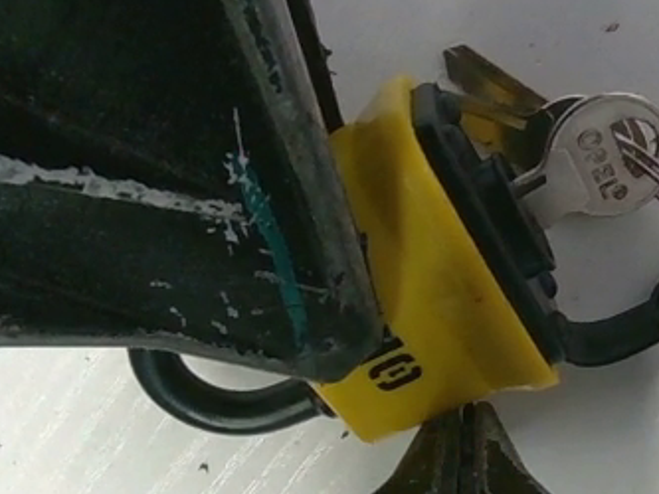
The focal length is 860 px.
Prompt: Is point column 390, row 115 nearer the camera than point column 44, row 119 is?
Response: no

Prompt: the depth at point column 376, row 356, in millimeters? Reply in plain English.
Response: 125 mm, roughly.

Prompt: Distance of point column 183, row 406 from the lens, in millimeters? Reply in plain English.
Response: Depth: 143 mm.

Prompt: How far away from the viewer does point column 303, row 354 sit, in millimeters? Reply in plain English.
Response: About 110 mm from the camera.

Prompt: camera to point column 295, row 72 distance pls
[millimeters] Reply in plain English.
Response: The depth is 84 mm.

